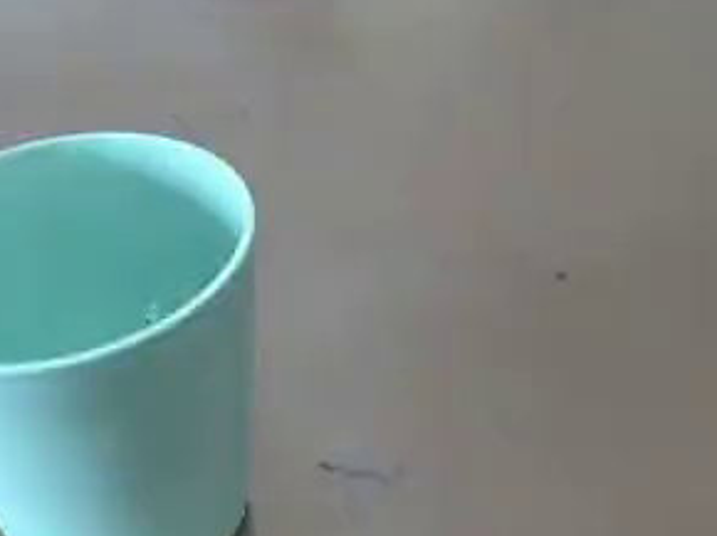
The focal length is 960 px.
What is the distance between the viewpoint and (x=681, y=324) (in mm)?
279

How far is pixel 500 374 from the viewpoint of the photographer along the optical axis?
0.265 m

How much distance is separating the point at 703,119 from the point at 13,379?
29.7cm

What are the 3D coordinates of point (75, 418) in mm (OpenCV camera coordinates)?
(-50, 26, 164)

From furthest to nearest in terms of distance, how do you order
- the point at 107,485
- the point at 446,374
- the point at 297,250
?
the point at 297,250, the point at 446,374, the point at 107,485

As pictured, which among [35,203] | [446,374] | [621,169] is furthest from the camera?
[621,169]

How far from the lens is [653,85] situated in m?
0.397

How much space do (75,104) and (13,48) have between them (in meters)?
0.077

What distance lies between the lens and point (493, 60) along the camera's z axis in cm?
42.0

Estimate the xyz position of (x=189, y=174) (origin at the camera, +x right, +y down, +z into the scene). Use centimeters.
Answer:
(-3.5, -1.9, 19.7)

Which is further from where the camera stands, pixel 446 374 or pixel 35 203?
pixel 446 374

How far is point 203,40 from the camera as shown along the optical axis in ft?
1.474

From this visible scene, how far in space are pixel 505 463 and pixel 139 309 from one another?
9.8 centimetres

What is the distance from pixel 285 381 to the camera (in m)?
0.266

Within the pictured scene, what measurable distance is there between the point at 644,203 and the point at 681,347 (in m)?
0.072

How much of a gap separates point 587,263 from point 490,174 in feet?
0.193

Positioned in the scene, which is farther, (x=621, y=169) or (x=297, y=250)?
(x=621, y=169)

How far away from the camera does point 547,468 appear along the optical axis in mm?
238

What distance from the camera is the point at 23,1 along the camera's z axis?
1.641ft

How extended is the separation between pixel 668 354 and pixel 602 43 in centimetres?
20.2

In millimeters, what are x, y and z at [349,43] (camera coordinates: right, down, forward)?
(-4, -102, 440)

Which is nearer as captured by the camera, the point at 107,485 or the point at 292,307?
the point at 107,485

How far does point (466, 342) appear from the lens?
0.905ft
